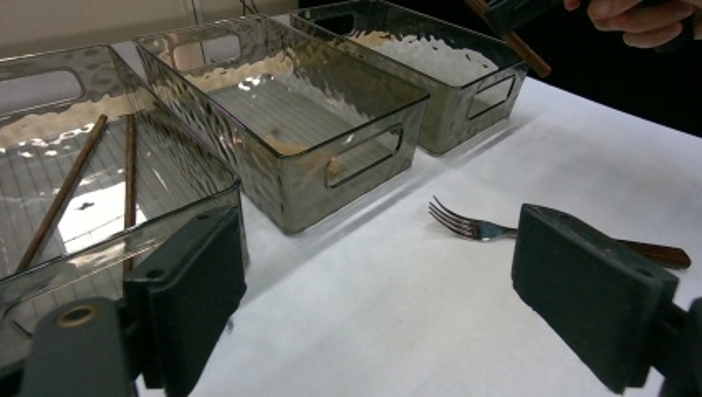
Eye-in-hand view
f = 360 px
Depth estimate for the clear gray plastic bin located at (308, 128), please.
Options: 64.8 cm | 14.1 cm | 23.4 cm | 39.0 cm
39.0 cm
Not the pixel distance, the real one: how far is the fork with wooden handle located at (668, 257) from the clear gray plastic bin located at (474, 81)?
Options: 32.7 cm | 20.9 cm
20.9 cm
